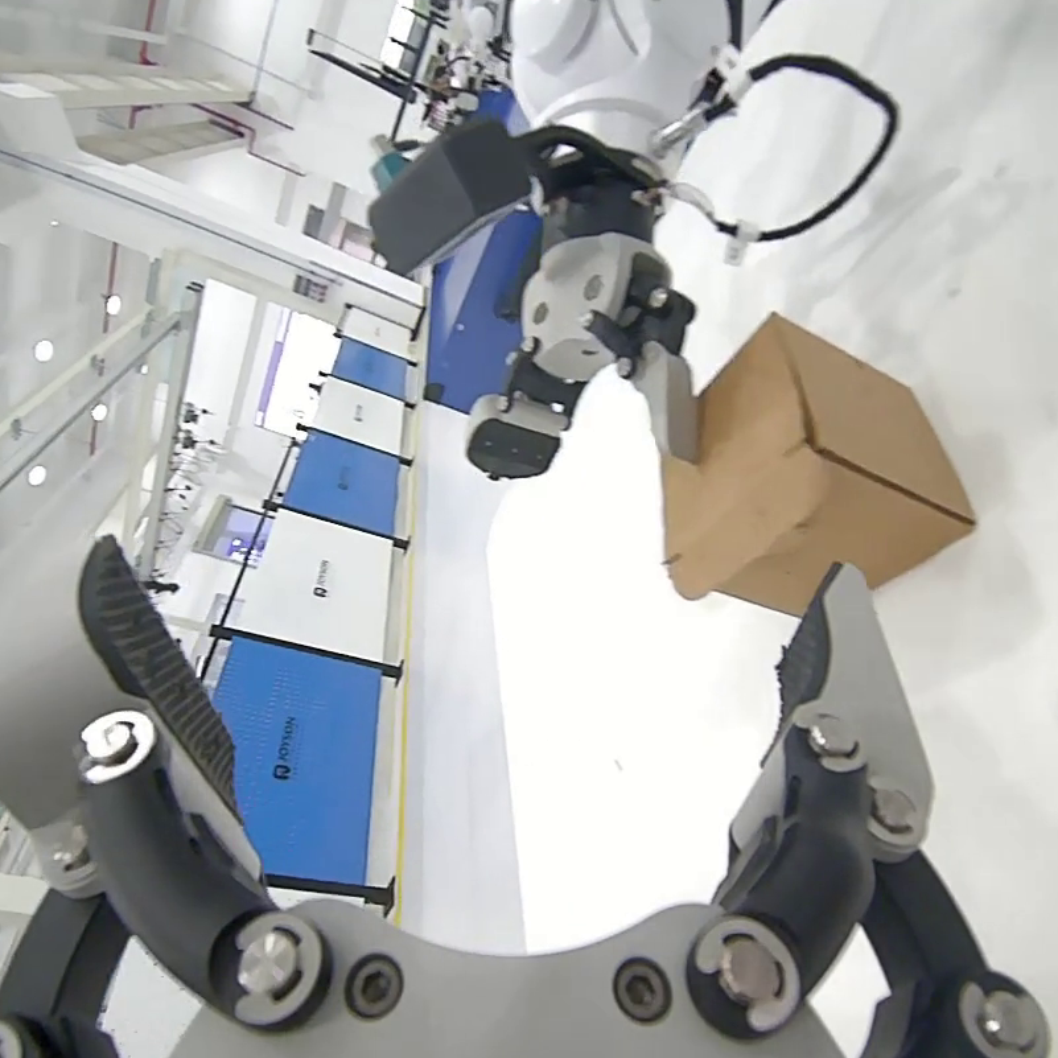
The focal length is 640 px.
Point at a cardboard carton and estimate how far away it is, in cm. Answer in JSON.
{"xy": [824, 461], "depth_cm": 20.9}
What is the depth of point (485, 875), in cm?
210.8
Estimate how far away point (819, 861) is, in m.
0.07
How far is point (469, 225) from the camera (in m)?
0.23
